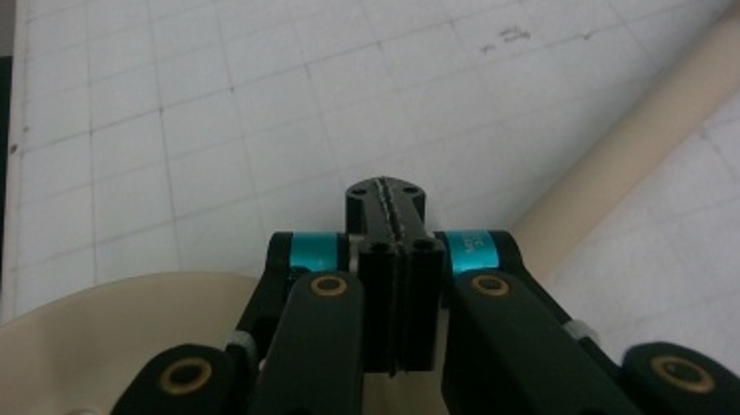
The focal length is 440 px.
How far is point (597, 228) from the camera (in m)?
0.103
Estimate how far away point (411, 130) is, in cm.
11.9
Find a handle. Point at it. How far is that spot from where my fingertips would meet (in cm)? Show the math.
Where the fingertips would meet: at (371, 226), depth: about 11.2 cm
Handle: at (655, 130), depth: about 10.5 cm
Ahead = object depth - fingertip depth = 10.5 - 11.2 = -0.7 cm
Right of the fingertips: about 6.9 cm
Down from the fingertips: about -2.4 cm
Total distance = sqrt(ahead^2 + right^2 + down^2) = sqrt((-0.7)^2 + 6.9^2 + (-2.4)^2) = 7.3 cm
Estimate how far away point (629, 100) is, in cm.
11.5
